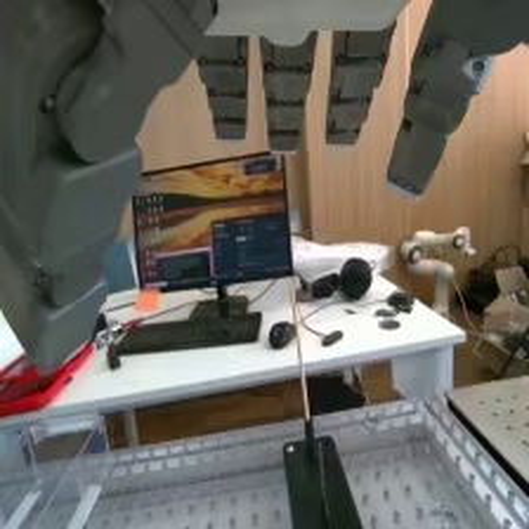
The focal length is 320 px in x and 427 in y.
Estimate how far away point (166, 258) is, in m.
1.132
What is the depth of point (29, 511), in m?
0.391
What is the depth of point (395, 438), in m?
0.430
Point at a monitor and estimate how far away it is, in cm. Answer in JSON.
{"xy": [223, 223], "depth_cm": 111.2}
